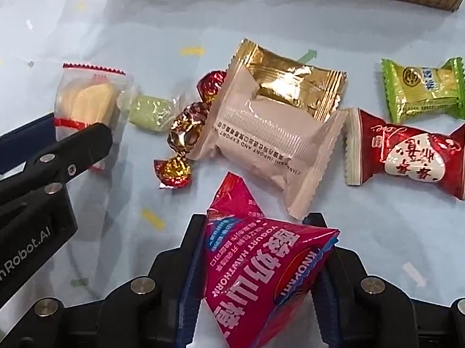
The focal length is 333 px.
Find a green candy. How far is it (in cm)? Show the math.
Position in the image: (152, 114)
Opposite edges: (148, 131), (156, 97)
Size in pixels = √((156 - 148)² + (131 - 97)²) = 35 px
Real size ≈ 1.9 cm
Depth = focal length × real size / size in pixels = 333 × 1.9 / 35 = 18.1 cm
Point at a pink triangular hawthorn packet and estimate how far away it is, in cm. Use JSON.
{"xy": [263, 280], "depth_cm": 8.5}
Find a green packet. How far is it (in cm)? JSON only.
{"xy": [424, 89], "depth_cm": 14.0}
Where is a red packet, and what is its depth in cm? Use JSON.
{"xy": [413, 159], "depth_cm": 12.9}
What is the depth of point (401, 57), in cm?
15.8
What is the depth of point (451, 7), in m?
0.152
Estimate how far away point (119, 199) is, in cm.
17.1
